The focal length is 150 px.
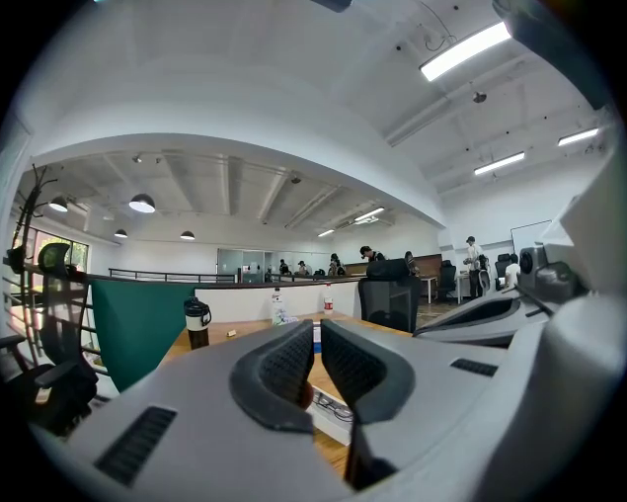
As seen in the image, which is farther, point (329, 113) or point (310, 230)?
point (310, 230)

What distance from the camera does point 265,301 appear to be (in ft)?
2.937

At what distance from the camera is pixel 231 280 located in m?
5.210

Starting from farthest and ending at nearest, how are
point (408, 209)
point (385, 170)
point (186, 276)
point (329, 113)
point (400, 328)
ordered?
point (186, 276) > point (408, 209) > point (385, 170) > point (329, 113) > point (400, 328)

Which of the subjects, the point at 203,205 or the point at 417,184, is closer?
the point at 417,184

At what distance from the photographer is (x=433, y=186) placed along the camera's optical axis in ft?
10.678

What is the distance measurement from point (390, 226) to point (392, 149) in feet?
10.232

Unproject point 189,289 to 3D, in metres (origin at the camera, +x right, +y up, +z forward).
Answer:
(-0.718, -0.222, 0.701)

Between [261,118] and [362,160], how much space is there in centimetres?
133.2

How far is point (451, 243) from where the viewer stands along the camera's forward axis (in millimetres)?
3242

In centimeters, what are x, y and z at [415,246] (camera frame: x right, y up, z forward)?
(327.8, 13.6, 425.7)

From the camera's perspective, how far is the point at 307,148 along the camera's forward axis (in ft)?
4.332

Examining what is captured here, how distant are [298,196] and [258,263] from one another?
298.5 cm

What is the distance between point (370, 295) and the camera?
3.872ft

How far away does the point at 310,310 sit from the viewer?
104.3 cm

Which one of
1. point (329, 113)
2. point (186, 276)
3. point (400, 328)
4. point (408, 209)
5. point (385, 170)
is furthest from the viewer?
point (186, 276)

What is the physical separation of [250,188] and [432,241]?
5772 mm

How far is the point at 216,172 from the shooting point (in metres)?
3.116

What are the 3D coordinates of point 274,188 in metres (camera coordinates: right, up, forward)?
(-1.072, 1.748, 3.885)

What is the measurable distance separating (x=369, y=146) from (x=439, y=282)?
160.34 inches

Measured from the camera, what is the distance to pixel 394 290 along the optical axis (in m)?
1.087

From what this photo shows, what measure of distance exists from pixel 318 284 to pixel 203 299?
2.517 ft

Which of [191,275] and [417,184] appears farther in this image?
[191,275]
